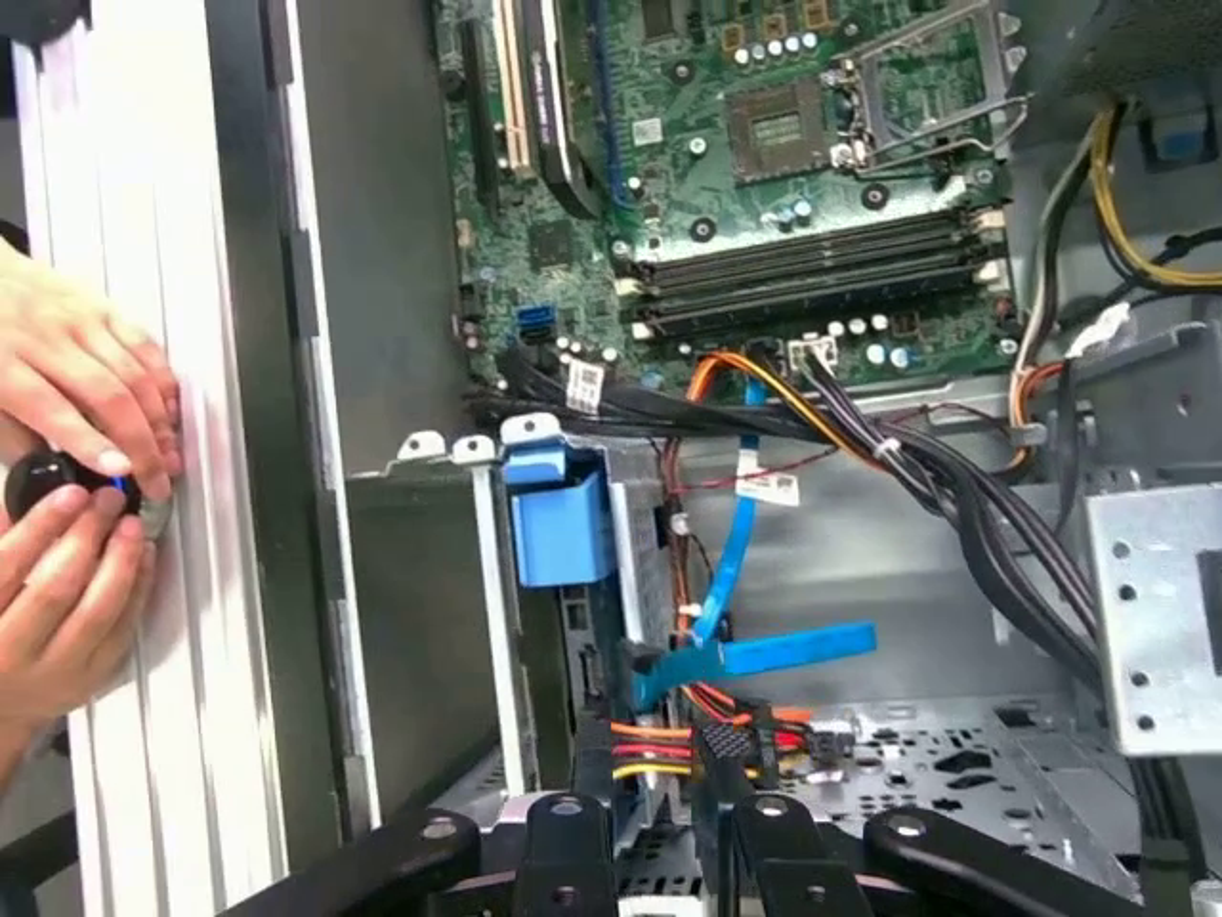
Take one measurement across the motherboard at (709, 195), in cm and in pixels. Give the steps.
Real span ~ 24.9 cm
Edge pixels: (453, 195), (1007, 195)
Apparent span = 1007 - 453 = 554 px
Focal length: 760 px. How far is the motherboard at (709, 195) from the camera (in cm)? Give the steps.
Distance = focal length * real span / apparent span = 760 * 24.9 / 554 = 34.2 cm
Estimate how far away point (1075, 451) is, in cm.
24.3
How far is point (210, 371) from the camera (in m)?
0.43
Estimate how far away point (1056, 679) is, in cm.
31.9
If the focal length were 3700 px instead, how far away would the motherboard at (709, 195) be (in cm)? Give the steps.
Distance = focal length * real span / apparent span = 3700 * 24.9 / 554 = 166.3 cm
